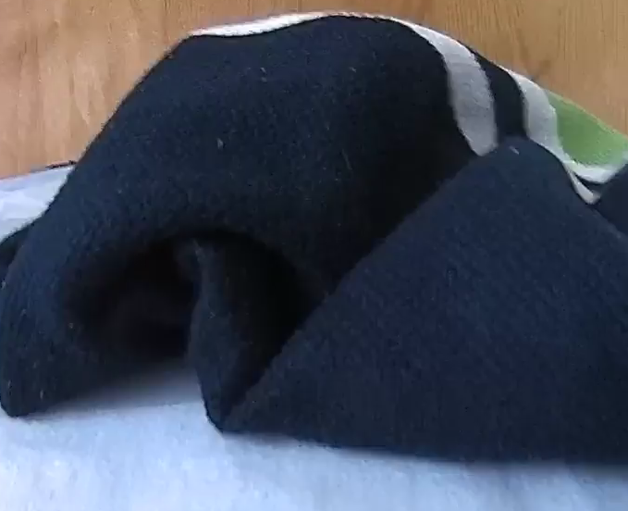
how far the spot at (276, 403) from the spot at (102, 72)
Report lengths in cm. Digits only. Answer: 37
How far from the camera would you say the spot at (521, 323) is (cm)? Digits only. Answer: 17
Estimate depth: the spot at (559, 433). Report lengths in cm. Digits only. Answer: 17
Find the depth of the spot at (102, 72). Report lengths in cm. Digits only. Answer: 48
What's the distance from my viewpoint to the spot at (255, 463) (cm)? Digits only. Answer: 18
Guess how far the spot at (556, 447) is from the lens. Report lengths in cm. Digits only. Answer: 17
depth from camera for the spot at (441, 282)
Report lengths in cm. Digits only. Answer: 17
